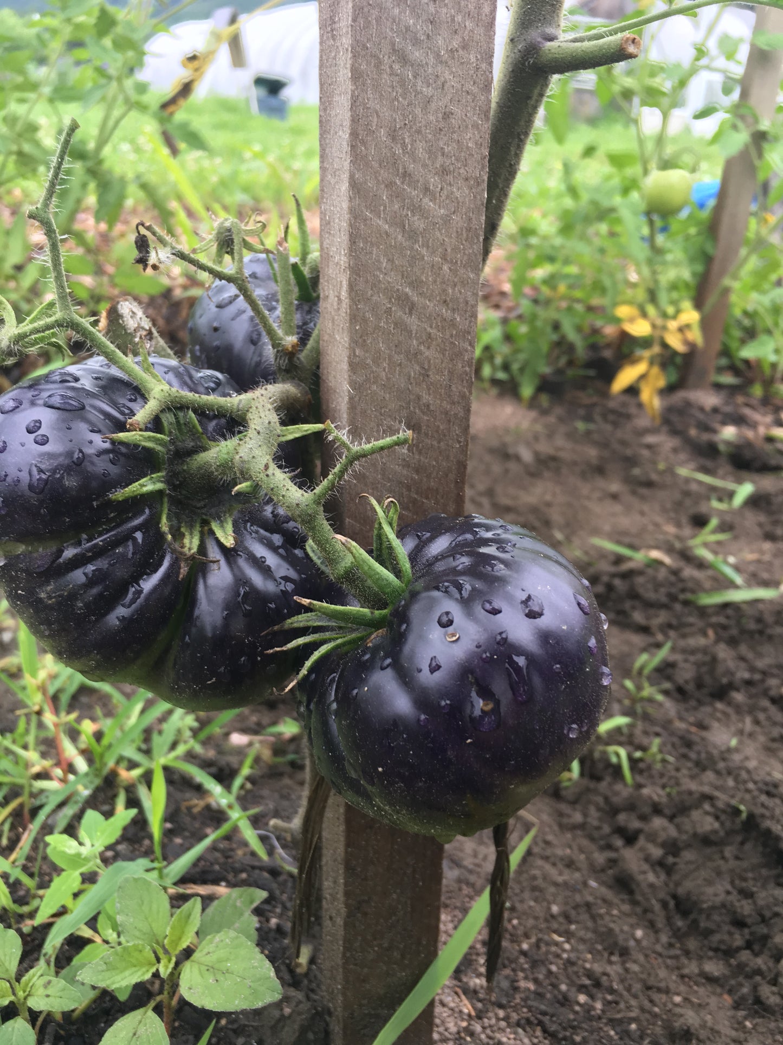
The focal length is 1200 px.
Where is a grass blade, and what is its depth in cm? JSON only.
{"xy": [221, 801], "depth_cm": 45.3}
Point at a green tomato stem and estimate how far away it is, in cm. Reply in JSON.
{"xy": [227, 278], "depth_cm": 32.0}
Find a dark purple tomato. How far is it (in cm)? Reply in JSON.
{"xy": [465, 681], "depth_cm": 28.3}
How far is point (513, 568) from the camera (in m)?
0.296
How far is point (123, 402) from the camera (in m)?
0.315
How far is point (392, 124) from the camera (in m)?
0.305
